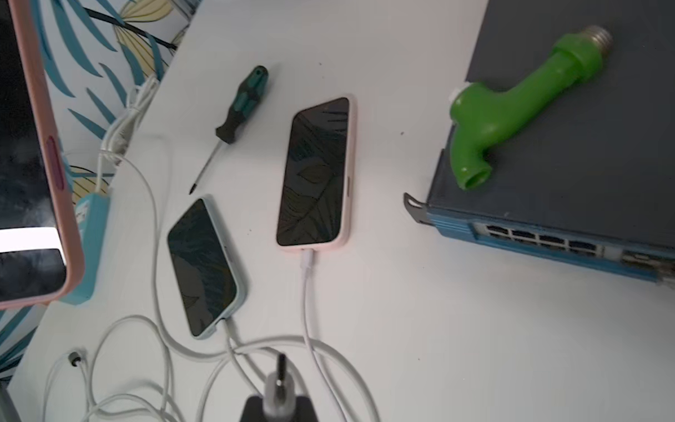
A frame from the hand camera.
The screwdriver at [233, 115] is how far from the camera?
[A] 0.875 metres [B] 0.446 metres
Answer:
B
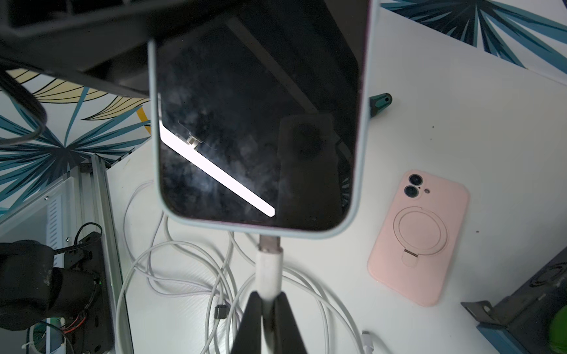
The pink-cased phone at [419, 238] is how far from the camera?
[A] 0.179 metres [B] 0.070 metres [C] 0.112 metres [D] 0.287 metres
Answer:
D
